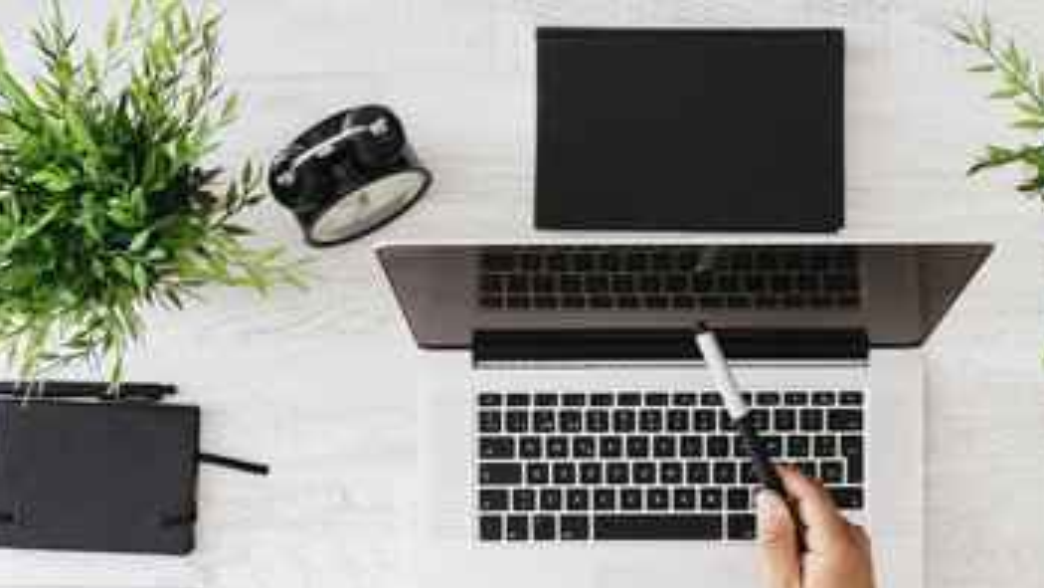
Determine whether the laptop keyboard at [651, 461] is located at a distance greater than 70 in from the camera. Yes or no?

no

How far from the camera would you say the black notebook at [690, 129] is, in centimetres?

~103 cm

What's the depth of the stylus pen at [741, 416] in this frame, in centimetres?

~99 cm

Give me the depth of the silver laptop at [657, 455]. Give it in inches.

~41 in

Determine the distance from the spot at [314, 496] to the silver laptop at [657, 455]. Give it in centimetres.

~25 cm

